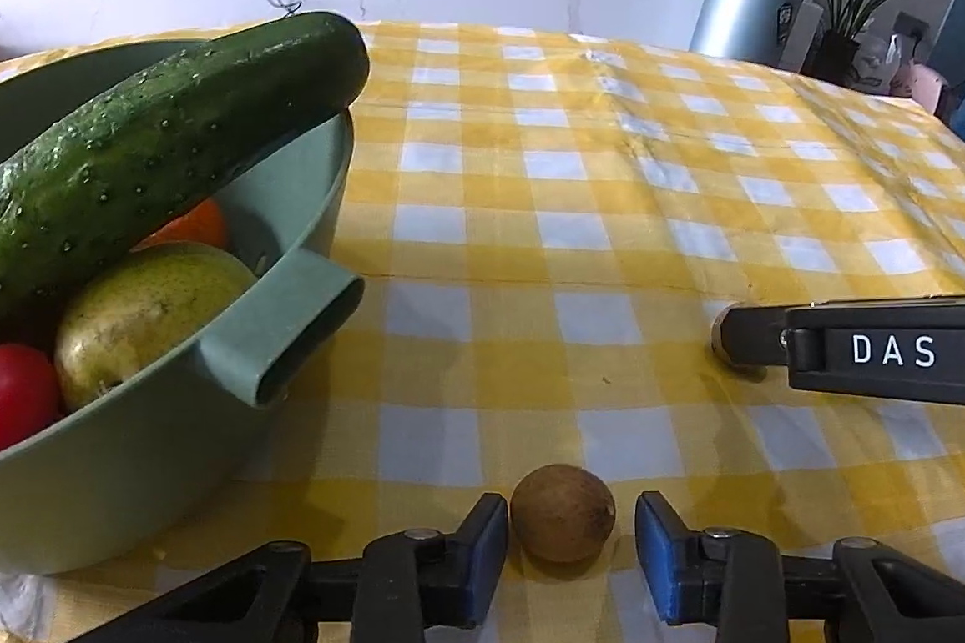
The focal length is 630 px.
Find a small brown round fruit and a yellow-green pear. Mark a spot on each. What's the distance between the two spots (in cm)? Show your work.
Small brown round fruit: pixel (563, 512), depth ≈ 15.5 cm
Yellow-green pear: pixel (143, 312), depth ≈ 11.5 cm
Offset across the image ≈ 10.5 cm
Depth offset = 15.5 - 11.5 = 4.0 cm
Total distance = √(offset across the image² + depth offset²) = √(10.5² + 4.0²) = 11.2 cm
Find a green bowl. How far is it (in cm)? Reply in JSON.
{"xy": [110, 470], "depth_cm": 8.7}
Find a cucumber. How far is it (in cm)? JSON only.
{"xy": [118, 178], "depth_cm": 10.7}
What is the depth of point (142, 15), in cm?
117.3
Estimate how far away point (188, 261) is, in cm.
12.9
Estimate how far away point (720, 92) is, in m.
0.439
